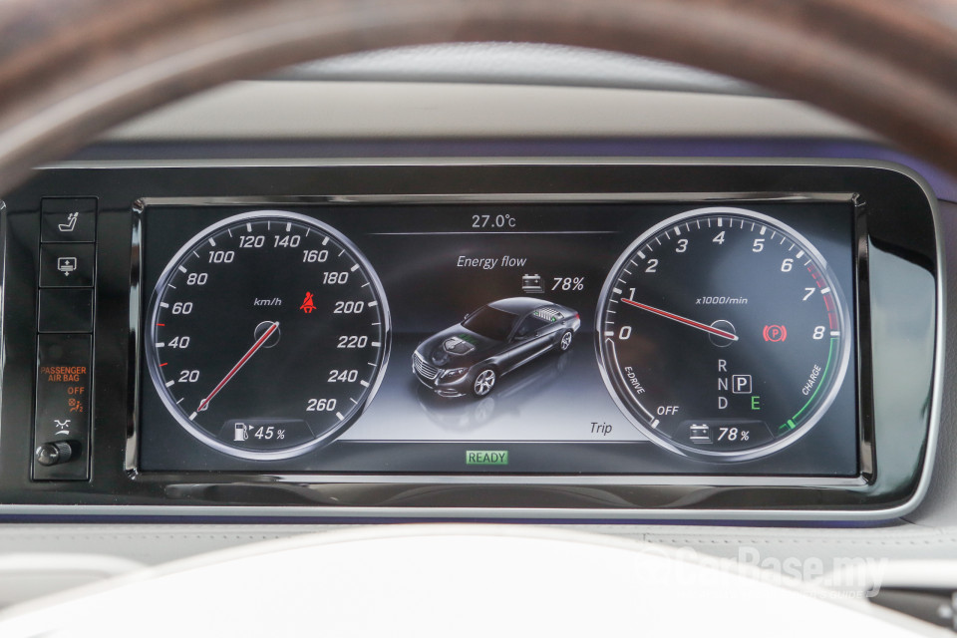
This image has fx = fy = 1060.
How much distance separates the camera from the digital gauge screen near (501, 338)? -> 43.4 cm.
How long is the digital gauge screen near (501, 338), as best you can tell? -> 29.2 cm.
